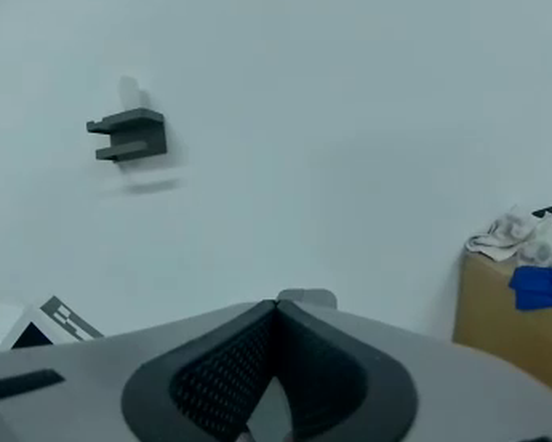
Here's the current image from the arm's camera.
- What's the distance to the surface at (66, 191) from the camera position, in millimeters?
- 579mm.
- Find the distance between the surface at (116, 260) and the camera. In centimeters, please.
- 61.5cm.
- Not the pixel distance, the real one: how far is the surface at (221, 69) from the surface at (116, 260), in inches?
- 22.8in.
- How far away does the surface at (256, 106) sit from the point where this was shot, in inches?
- 19.5in.
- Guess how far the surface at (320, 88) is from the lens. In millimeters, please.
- 476mm.
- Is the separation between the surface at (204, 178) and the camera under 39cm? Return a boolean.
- False
